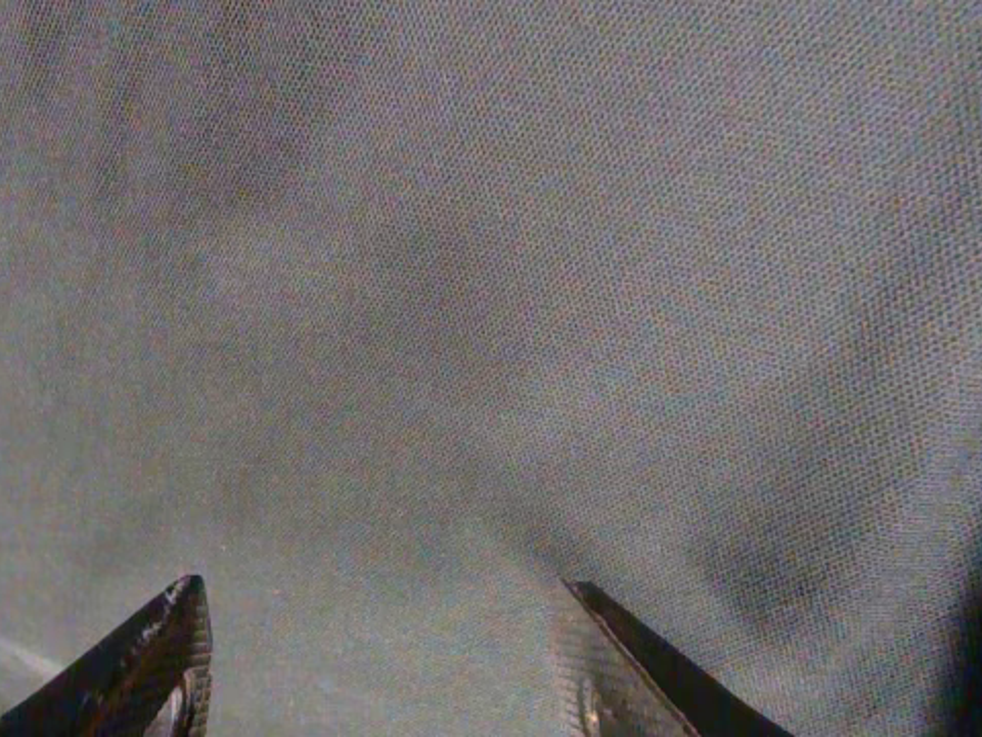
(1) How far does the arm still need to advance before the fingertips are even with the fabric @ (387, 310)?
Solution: approx. 4.7cm
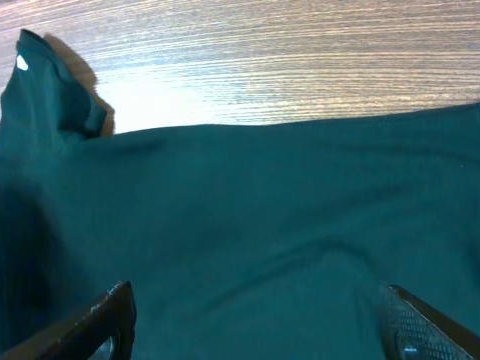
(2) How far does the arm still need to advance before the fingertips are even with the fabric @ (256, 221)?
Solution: approx. 15.7cm
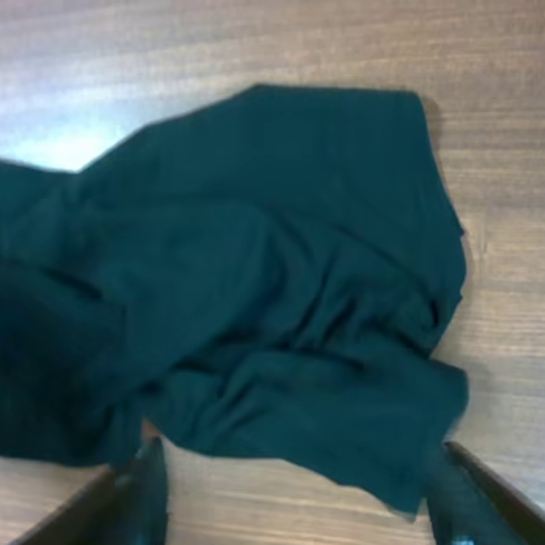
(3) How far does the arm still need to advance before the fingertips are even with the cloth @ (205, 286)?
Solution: approx. 29.2cm
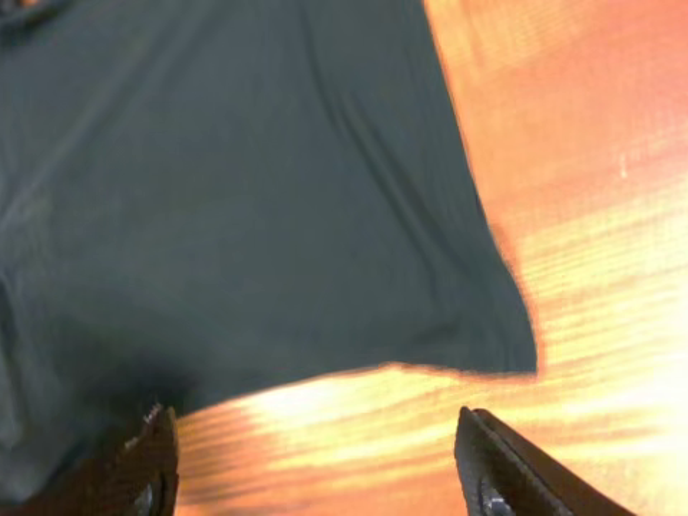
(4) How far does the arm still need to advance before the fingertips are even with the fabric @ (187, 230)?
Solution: approx. 30.1cm
